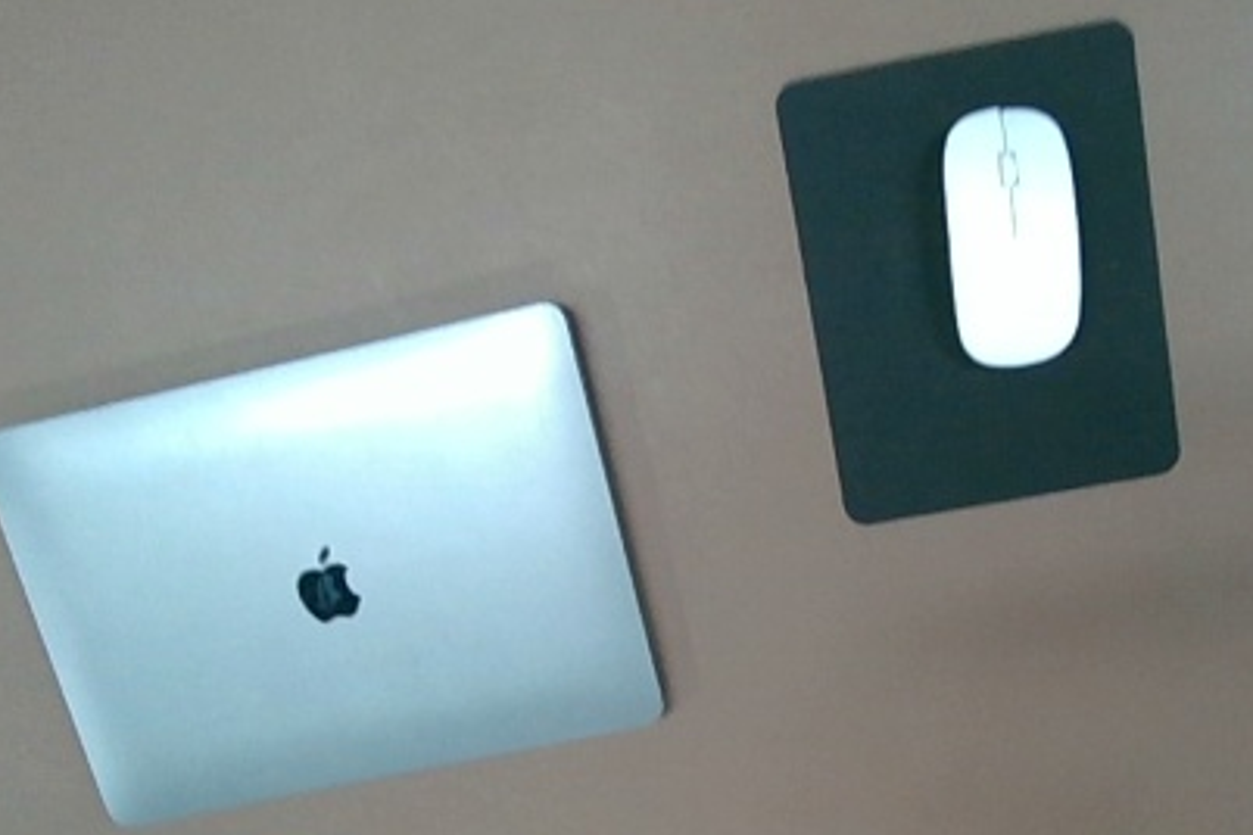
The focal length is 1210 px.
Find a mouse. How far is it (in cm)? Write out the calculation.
Position in the image: (1011, 182)
Edges: (1003, 106), (1022, 367)
Apparent span = sqrt((1022 - 1003)**2 + (367 - 106)**2) = 262 px
Actual span ~ 11.6 cm
Distance = focal length * actual span / apparent span = 1210 * 11.6 / 262 = 53.6 cm
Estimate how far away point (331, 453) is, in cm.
58.9
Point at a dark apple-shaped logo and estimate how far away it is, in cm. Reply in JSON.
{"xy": [325, 587], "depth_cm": 60.4}
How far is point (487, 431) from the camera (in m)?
0.58
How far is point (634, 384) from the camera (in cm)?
58.8
